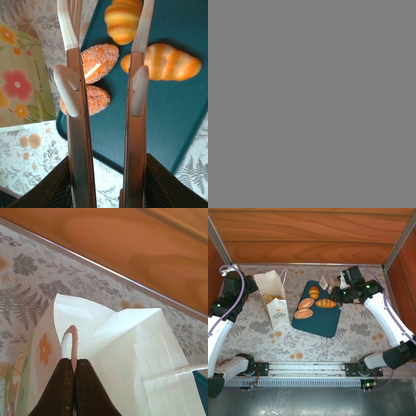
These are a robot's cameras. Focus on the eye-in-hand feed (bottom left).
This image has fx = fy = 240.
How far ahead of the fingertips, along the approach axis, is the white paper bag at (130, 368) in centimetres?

10.6

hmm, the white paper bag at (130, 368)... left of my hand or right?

right

